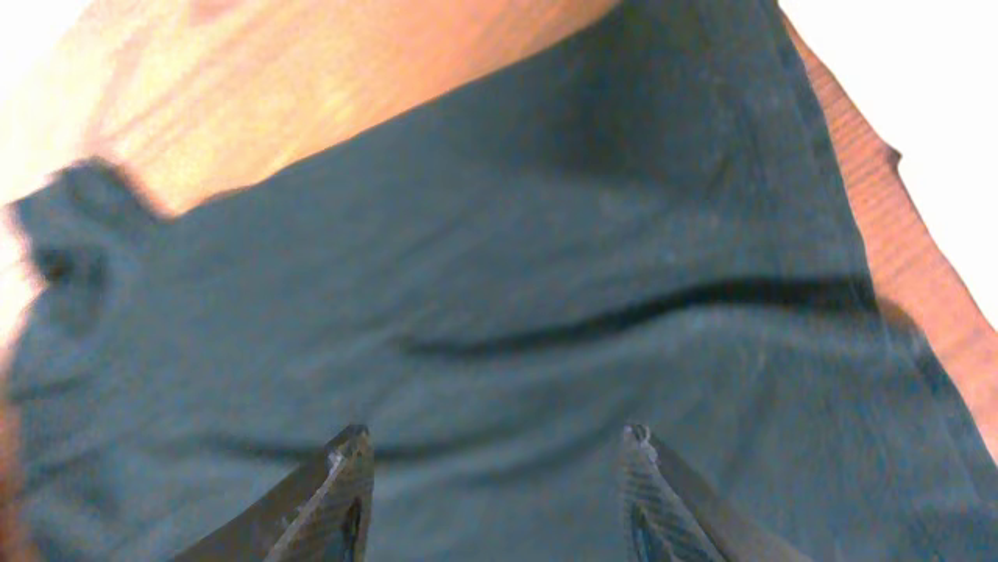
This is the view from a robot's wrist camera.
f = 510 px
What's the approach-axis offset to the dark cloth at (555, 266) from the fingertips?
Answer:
Around 15.5cm
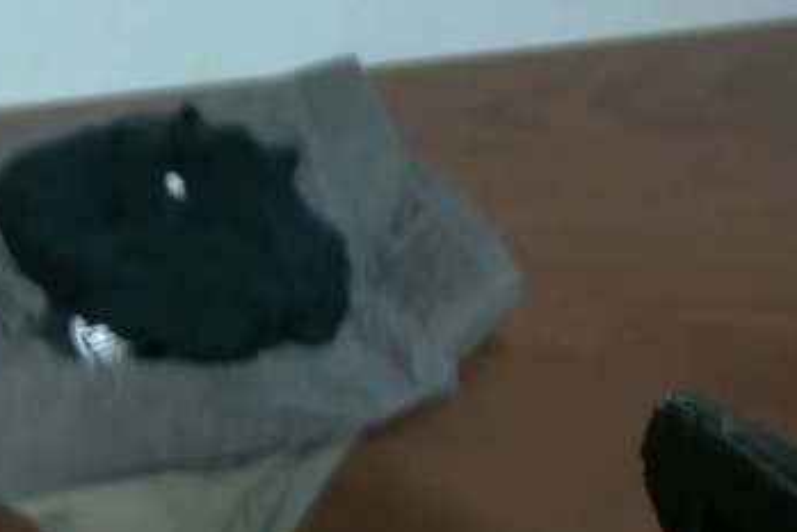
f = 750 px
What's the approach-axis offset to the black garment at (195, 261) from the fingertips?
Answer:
Around 19.9cm
